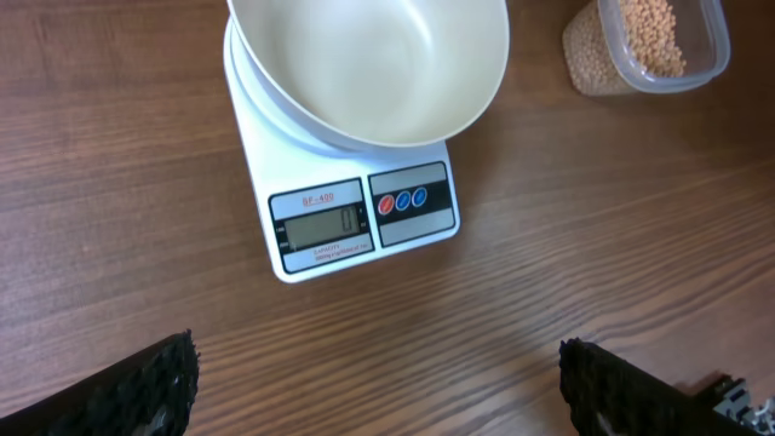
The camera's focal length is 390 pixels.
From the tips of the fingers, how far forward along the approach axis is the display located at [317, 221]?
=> 17.5 centimeters
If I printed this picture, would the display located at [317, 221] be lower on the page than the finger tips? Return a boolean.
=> false
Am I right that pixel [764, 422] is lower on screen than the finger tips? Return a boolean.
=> true
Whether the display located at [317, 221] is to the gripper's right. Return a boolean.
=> false
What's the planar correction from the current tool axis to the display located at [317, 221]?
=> 4.9 centimeters to the left, then 5.0 centimeters down
